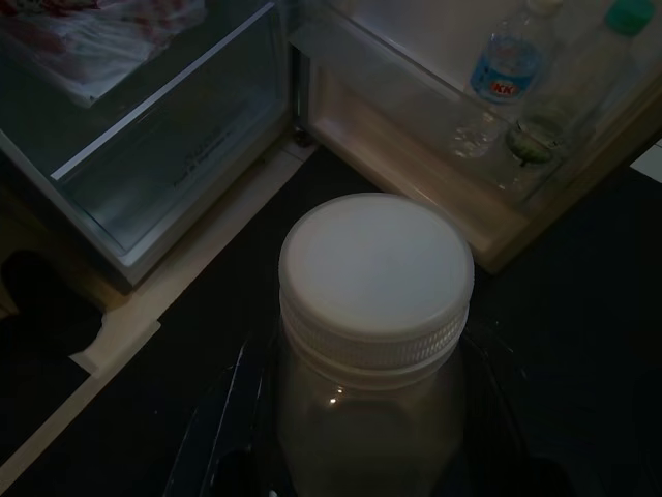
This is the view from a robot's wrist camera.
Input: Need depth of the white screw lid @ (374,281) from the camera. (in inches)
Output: Approximately 2.8in.
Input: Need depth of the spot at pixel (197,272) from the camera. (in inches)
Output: Approximately 17.7in.
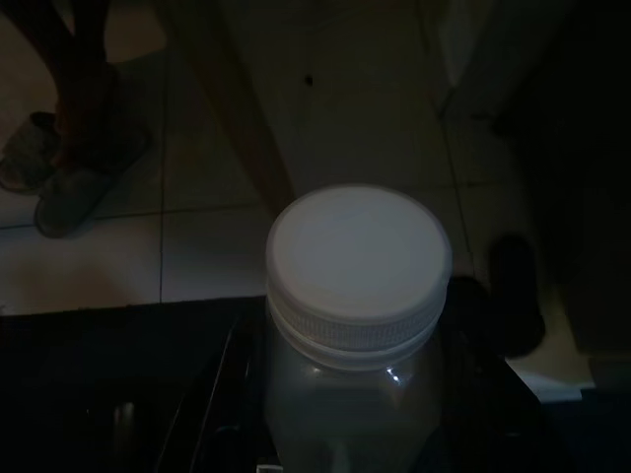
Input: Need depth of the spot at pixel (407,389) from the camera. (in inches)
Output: Approximately 3.1in.
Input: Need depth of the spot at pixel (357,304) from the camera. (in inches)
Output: Approximately 2.6in.
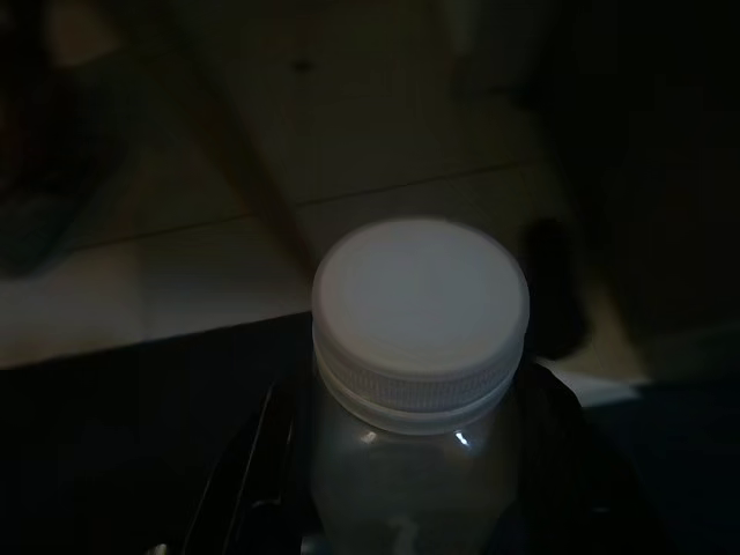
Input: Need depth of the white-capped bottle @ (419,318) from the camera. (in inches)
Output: Approximately 2.9in.
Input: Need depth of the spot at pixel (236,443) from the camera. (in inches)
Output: Approximately 3.1in.
